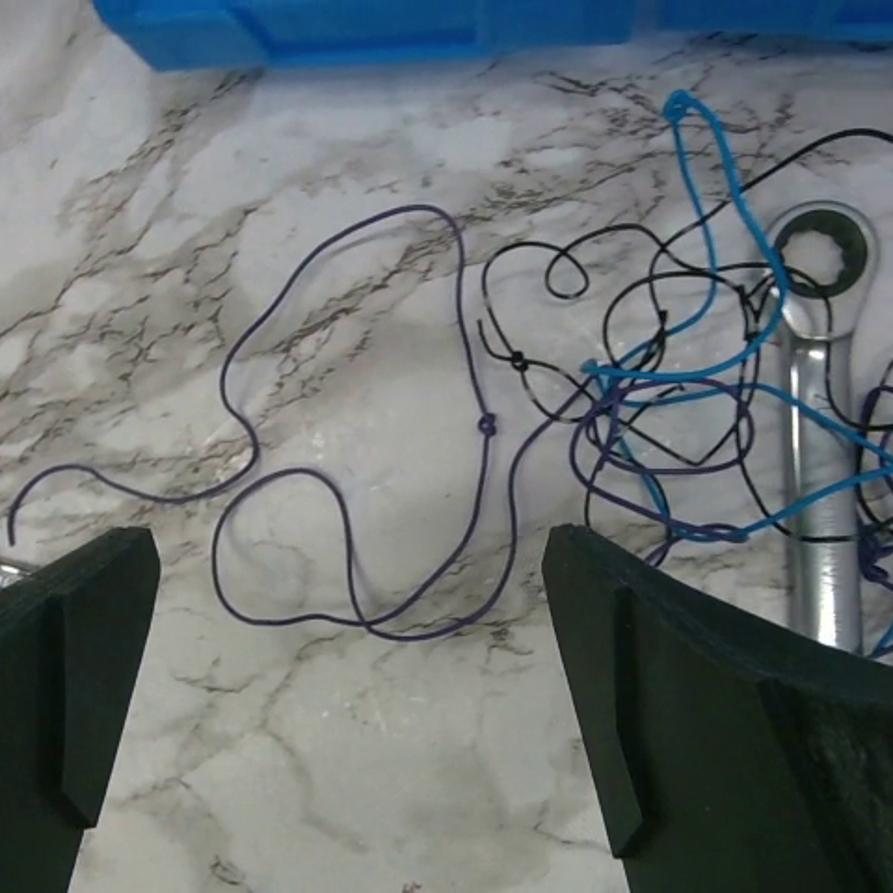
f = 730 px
Q: How far are you from the blue bin at (173, 32)? Measure from the fingertips.
1) 168 mm
2) 337 mm
A: 1)
Q: Q: lateral offset of the ratchet wrench at (823, 315) from the end effector's fingertips.
1) 138 mm to the left
2) 138 mm to the right
A: 2)
Q: Along the gripper's forward direction, how far do the fingertips have left to the ratchet wrench at (823, 315)?
1) 123 mm
2) 60 mm
3) 42 mm
4) 86 mm
A: 4)
